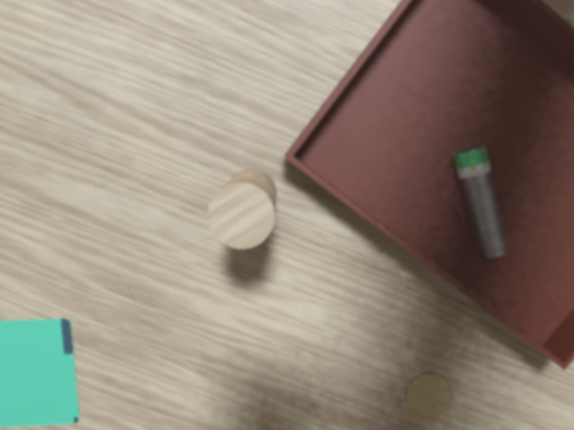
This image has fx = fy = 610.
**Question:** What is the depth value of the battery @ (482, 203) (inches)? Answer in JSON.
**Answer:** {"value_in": 10.8}

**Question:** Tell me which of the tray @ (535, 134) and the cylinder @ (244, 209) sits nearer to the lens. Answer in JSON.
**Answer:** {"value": "cylinder"}

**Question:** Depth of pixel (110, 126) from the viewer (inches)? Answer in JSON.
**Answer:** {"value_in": 11.2}

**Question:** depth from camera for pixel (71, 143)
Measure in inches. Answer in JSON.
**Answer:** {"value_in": 11.3}

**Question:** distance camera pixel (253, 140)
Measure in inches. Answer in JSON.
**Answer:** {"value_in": 11.3}

